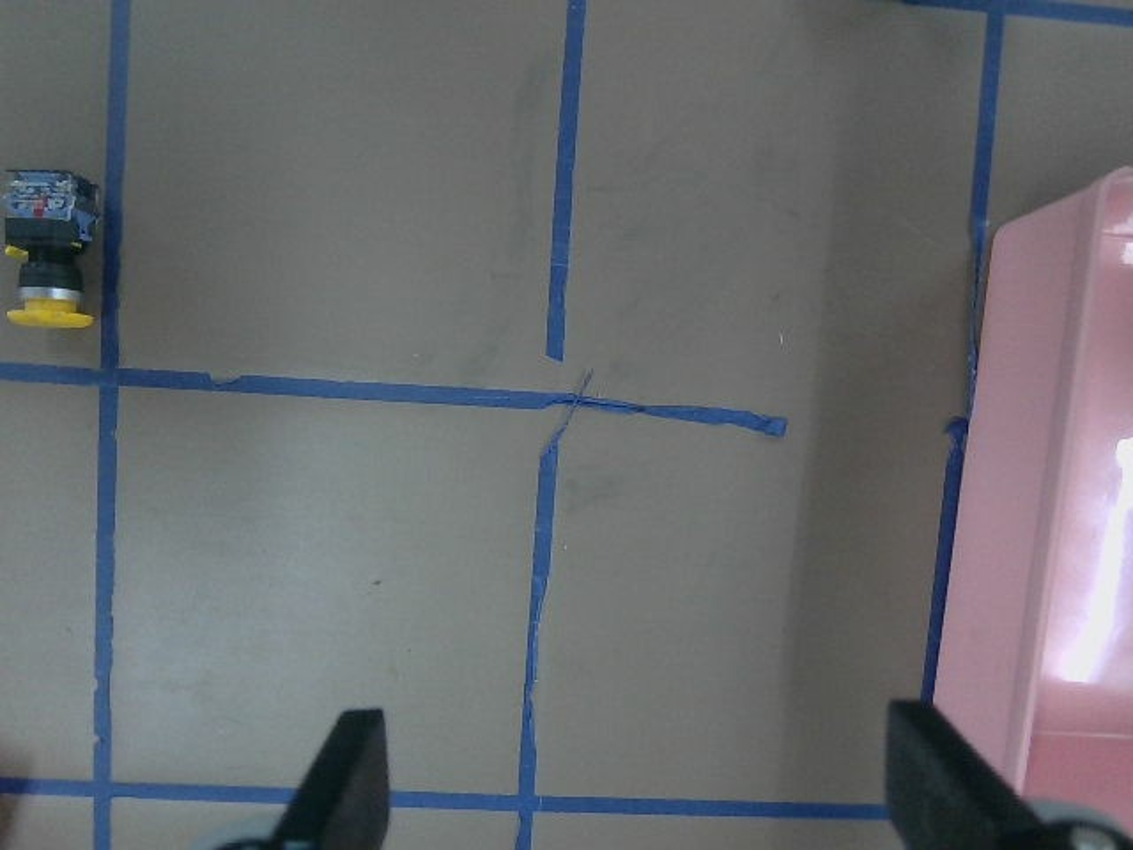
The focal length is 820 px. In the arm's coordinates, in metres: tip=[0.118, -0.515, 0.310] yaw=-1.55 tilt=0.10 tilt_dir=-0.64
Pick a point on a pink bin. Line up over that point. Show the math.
Pink bin: at (1036, 654)
Spot straight below the gripper: (563, 517)
Error right in the image: about 0.216 m
Error up in the image: about -0.059 m
Image right, in the arm's axes = (cos(yaw), sin(yaw)) = (cos(-1.55), sin(-1.55)) = (0.021, -1.000)
Image up, in the arm's axes = (-sin(yaw), cos(yaw)) = (1.000, 0.021)
Move = error right * image right + error up * image up = 0.216 * (0.021, -1.000) + (-0.059) * (1.000, 0.021) = (-0.054, -0.217) m
Goal = tip + move = (0.118, -0.515) + (-0.054, -0.217) = (0.064, -0.732) m
Distance to move = sqrt((-0.054)^2 + (-0.217)^2) = 0.224 m
Lined up to begin with (within 0.02 m)? 0.224 >= 0.02, so no
